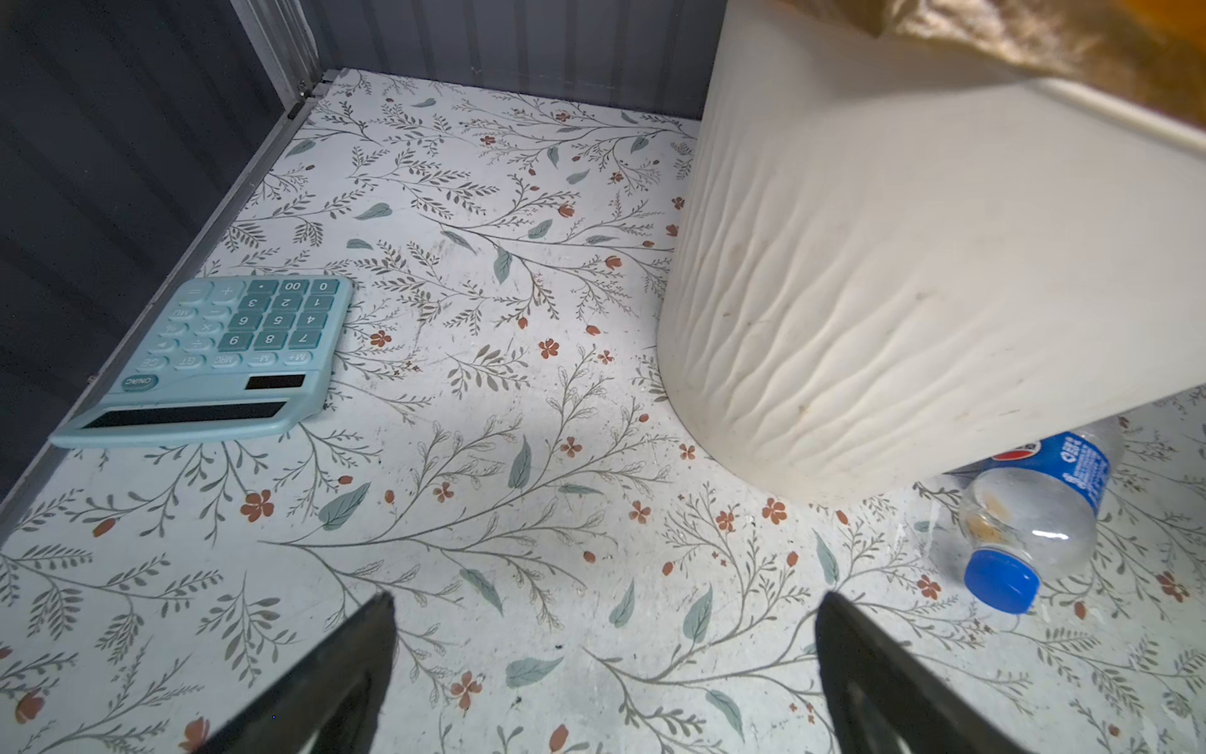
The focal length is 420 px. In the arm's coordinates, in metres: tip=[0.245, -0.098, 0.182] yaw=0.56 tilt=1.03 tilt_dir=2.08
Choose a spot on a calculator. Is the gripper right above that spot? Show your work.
Calculator: at (228, 370)
Going straight down, the gripper lands at: (572, 647)
Error right in the image ≈ -0.228 m
Error up in the image ≈ 0.145 m
Image right, in the arm's axes = (cos(yaw), sin(yaw)) = (cos(0.56), sin(0.56)) = (0.847, 0.531)
Image up, in the arm's axes = (-sin(yaw), cos(yaw)) = (-0.531, 0.847)
Move = error right × image right + error up × image up = -0.228 × (0.847, 0.531) + 0.145 × (-0.531, 0.847) = (-0.270, 0.002) m
Target = tip + move = (0.245, -0.098) + (-0.270, 0.002) = (-0.025, -0.096) m
Length of the move = √((-0.270)² + 0.002²) = 0.270 m
Lined up (within 0.02 m)? 0.270 ≥ 0.02, so no
